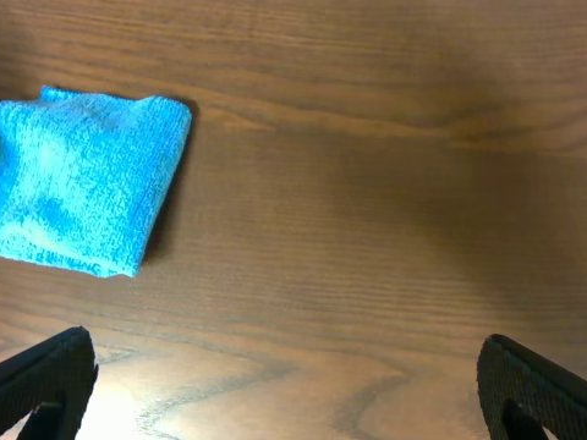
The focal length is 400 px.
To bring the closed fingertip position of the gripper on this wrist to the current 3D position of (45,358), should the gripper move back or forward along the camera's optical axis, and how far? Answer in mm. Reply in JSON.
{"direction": "back", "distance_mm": 19}

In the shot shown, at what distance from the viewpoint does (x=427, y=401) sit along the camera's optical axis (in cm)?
28.2

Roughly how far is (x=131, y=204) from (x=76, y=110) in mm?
86

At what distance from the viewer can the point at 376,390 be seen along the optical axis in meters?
0.28

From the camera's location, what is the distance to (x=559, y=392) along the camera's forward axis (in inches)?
2.73

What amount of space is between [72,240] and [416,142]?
26.3 centimetres

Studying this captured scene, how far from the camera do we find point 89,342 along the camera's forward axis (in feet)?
0.31

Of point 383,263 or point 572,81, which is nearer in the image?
point 383,263

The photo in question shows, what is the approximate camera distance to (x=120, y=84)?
1.053 ft

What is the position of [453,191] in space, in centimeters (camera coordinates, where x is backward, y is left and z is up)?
(-31.6, -12.6, 2.3)

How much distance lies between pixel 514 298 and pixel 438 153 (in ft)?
0.41

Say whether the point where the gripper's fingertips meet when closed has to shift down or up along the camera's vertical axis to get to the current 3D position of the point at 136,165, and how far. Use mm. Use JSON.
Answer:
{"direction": "up", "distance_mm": 71}

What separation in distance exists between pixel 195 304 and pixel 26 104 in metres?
0.19

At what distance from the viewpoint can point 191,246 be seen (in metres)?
0.30

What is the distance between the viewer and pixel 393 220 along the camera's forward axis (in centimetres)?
30.9

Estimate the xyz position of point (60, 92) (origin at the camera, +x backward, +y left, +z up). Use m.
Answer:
(-0.307, 0.185, 0.101)

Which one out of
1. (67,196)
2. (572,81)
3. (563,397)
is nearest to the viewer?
(563,397)

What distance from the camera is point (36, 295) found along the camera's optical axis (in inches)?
11.14

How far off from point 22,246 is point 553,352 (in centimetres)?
38.5

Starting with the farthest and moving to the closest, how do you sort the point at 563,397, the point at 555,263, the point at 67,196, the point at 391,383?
1. the point at 555,263
2. the point at 391,383
3. the point at 67,196
4. the point at 563,397

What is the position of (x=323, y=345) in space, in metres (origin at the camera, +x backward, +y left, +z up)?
(-0.286, -0.021, -0.090)

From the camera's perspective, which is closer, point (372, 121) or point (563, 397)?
point (563, 397)

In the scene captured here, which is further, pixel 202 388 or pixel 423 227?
pixel 423 227

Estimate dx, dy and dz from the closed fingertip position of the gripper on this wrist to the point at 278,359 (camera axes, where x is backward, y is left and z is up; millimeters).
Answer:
(-188, 8, -65)

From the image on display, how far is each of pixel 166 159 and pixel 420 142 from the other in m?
0.20

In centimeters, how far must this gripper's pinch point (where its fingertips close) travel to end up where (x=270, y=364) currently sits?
19.9

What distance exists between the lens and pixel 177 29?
33.4 cm
